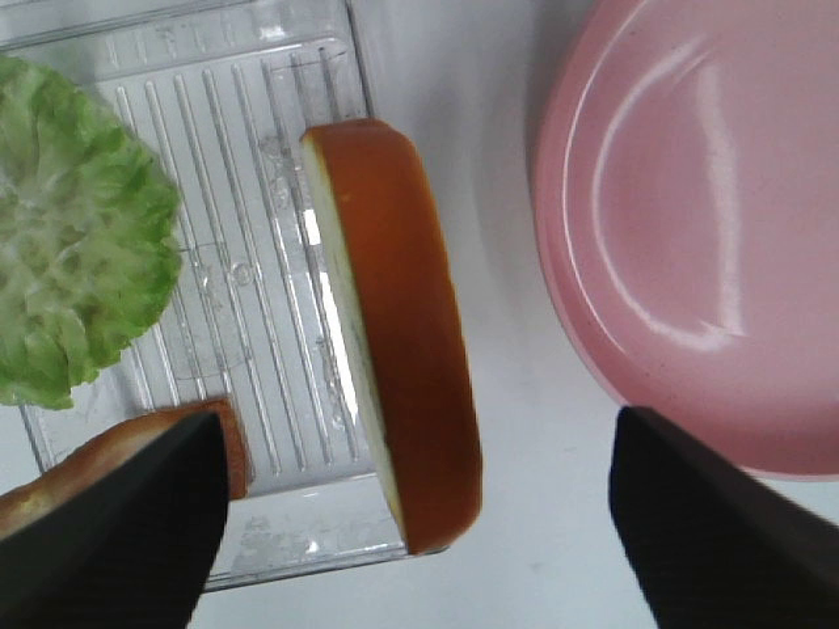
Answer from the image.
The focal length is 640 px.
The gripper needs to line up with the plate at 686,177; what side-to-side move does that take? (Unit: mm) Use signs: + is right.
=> 103
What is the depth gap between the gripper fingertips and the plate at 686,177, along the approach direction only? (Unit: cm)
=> 13.9
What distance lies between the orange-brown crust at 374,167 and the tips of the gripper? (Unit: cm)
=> 5.5
